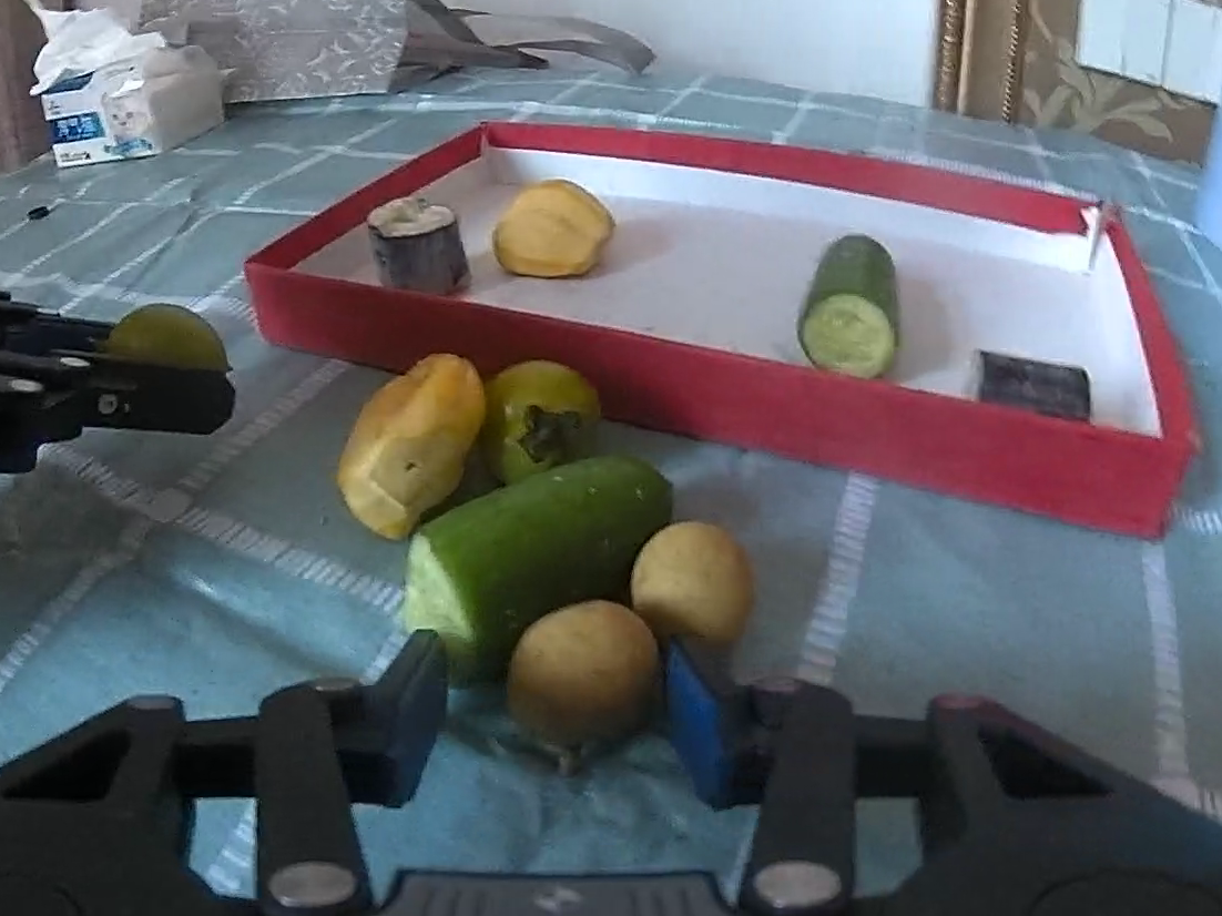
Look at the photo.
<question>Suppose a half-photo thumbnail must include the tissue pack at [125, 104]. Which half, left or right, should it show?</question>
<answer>left</answer>
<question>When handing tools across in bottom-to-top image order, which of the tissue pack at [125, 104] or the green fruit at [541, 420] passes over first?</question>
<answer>the green fruit</answer>
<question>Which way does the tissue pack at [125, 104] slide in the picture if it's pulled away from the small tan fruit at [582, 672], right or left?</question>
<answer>left</answer>
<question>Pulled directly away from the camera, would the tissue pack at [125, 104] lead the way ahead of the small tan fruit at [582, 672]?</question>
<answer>yes</answer>
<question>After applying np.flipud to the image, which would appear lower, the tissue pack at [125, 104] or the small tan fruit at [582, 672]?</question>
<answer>the tissue pack</answer>
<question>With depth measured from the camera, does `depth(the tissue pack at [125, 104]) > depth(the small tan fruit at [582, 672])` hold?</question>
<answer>yes</answer>
